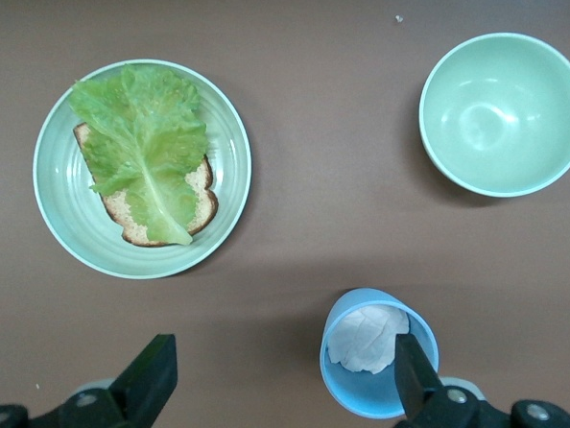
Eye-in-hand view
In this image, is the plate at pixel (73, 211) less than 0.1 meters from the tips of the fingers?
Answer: no
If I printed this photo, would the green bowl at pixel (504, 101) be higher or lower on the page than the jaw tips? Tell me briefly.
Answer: In the photo, the green bowl at pixel (504, 101) appears higher than the jaw tips.
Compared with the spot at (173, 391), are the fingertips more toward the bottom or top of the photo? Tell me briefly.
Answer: The fingertips are nearer the top of the photo than the spot at (173, 391).
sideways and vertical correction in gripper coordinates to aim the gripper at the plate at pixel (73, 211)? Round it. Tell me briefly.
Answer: Move 0.21 meters left and 0.04 meters up.
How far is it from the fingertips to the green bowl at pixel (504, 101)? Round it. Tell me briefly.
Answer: The green bowl at pixel (504, 101) is 0.30 meters away.
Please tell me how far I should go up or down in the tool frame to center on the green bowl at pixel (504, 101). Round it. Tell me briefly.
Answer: You'd move 0.14 meters up.
